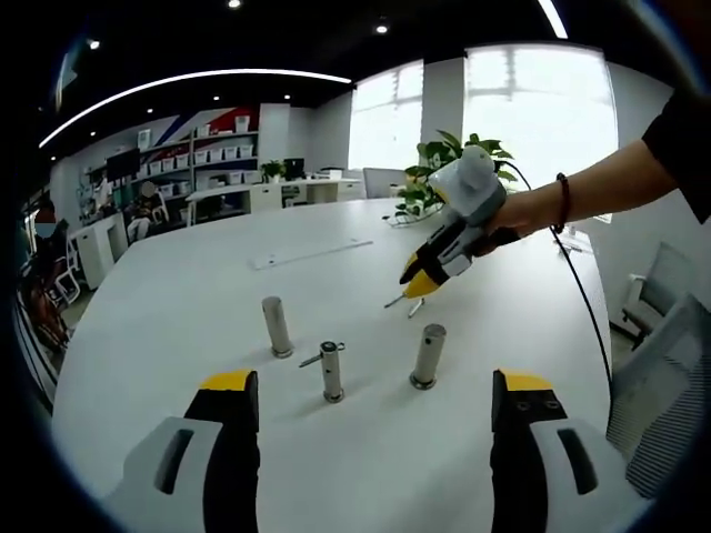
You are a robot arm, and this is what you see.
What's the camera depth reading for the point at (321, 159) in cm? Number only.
501.0

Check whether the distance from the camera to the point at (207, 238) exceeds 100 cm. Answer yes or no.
No.

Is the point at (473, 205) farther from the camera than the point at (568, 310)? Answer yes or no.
No.

